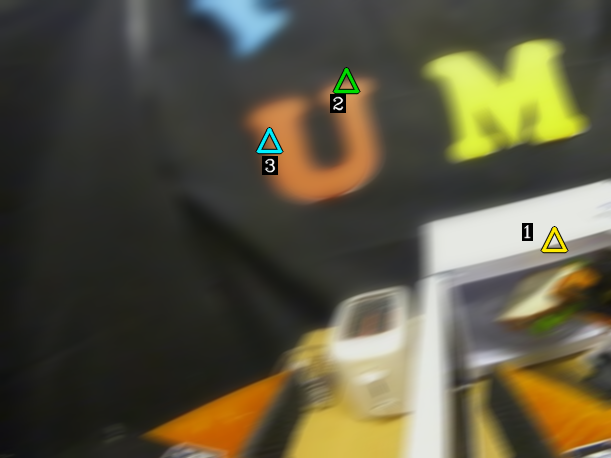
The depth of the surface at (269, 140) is 33 inches.
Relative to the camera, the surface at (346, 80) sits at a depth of 31 inches.
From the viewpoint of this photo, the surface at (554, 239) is 15 inches away.
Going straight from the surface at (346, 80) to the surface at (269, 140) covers 10 inches.
